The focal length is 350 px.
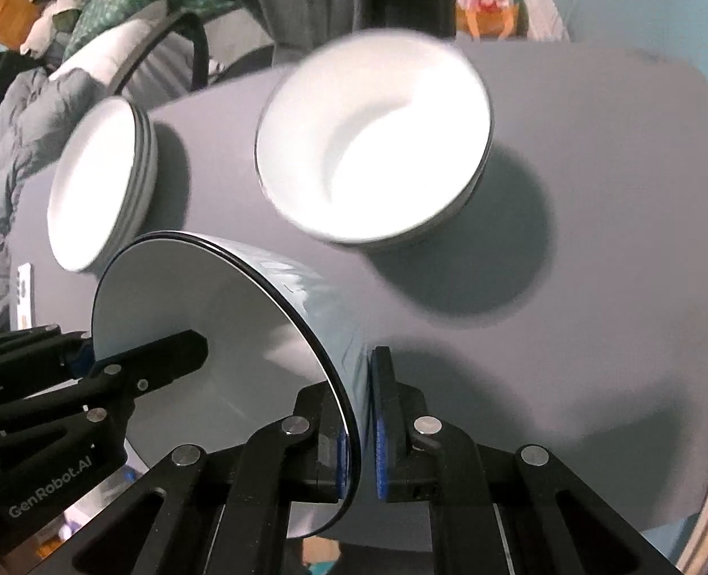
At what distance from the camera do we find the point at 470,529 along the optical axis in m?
0.048

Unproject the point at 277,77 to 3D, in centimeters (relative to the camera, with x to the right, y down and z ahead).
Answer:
(-6.7, -18.0, 25.8)

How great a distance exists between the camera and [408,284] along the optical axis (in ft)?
0.744

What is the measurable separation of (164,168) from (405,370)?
0.284 metres

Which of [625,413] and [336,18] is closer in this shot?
[625,413]

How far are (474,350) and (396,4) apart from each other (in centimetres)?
32.3

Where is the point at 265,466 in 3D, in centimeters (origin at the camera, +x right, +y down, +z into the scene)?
(-1.9, 3.9, 6.7)

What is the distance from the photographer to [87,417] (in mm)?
73

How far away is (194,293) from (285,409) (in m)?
0.064

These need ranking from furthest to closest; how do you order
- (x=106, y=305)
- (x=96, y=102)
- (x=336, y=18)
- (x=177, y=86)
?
(x=177, y=86) > (x=96, y=102) > (x=336, y=18) > (x=106, y=305)

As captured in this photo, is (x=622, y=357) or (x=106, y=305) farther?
(x=622, y=357)

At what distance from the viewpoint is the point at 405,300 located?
22.8 cm

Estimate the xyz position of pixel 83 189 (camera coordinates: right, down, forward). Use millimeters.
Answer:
(-313, -108, 303)

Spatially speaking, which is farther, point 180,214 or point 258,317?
point 180,214

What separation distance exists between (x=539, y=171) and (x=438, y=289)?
4.20 inches

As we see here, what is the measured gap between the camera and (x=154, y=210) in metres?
0.293

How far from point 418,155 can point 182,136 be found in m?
0.233

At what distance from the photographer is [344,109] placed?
0.659 ft

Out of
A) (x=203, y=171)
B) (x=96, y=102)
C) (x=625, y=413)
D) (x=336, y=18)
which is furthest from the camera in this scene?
(x=96, y=102)

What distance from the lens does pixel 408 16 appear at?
0.861 ft

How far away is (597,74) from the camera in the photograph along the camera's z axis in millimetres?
184

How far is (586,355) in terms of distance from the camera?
19.3 centimetres

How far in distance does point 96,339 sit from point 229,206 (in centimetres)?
17.4
